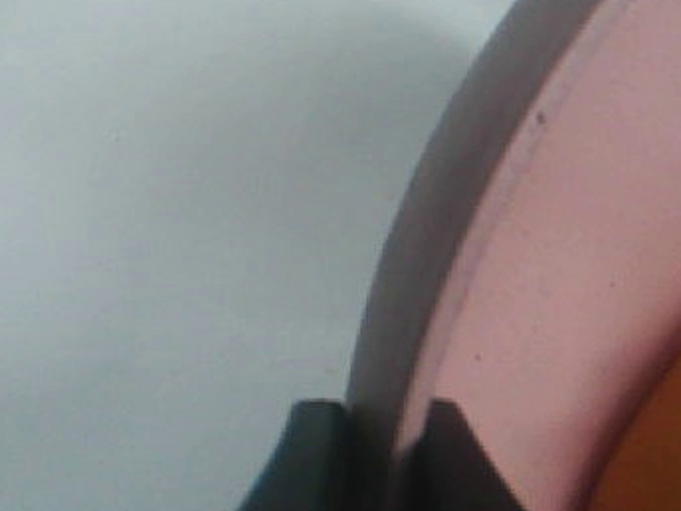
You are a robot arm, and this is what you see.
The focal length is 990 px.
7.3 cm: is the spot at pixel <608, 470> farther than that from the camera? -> Yep
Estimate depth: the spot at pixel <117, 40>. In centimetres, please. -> ~22.6 cm
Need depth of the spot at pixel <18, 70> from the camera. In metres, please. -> ~0.214 m
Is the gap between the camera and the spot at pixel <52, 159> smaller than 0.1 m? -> Nope
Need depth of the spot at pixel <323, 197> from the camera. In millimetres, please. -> ~275 mm
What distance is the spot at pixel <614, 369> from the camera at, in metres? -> ~0.153 m
